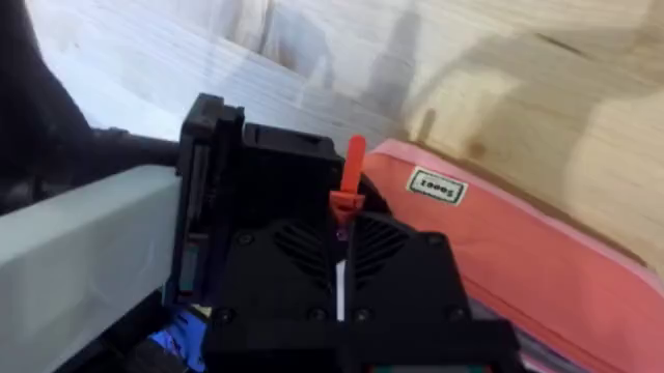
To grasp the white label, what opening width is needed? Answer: 1.8 cm.
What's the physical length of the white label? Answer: 3.8 cm.
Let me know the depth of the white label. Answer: 25.7 cm.
